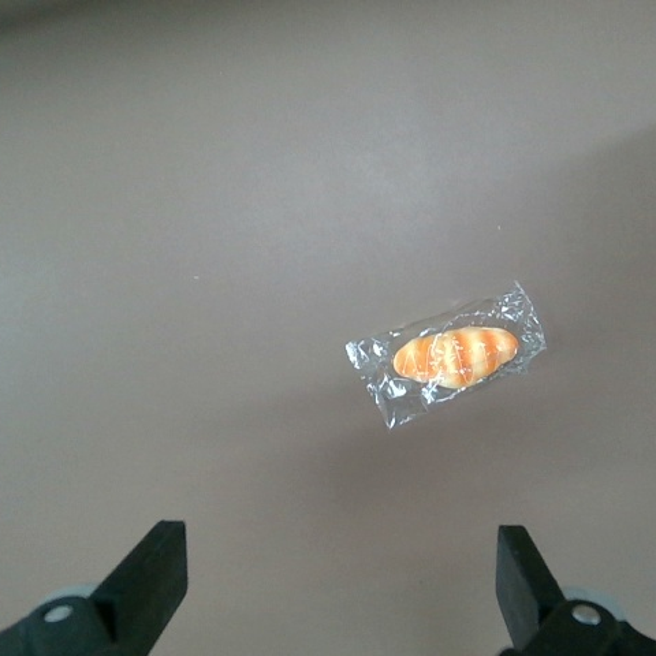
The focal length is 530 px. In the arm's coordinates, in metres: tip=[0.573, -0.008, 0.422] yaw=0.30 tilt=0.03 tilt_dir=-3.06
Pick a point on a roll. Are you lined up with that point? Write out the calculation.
Roll: pixel (455, 353)
Spot straight below the gripper: (373, 322)
Offset right in the picture ≈ 0.087 m
Offset up in the picture ≈ -0.031 m
Picture right, in the arm's axes = (cos(yaw), sin(yaw)) = (cos(0.30), sin(0.30)) = (0.955, 0.296)
Picture up, in the arm's axes = (-sin(yaw), cos(yaw)) = (-0.296, 0.955)
Move = offset right × picture right + offset up × picture up = 0.087 × (0.955, 0.296) + (-0.031) × (-0.296, 0.955) = (0.092, -0.004) m
Target = tip + move = (0.573, -0.008) + (0.092, -0.004) = (0.665, -0.012) m
Distance to move = √(0.092² + (-0.004)²) = 0.092 m
Lined up (within 0.02 m)? 0.092 ≥ 0.02, so no
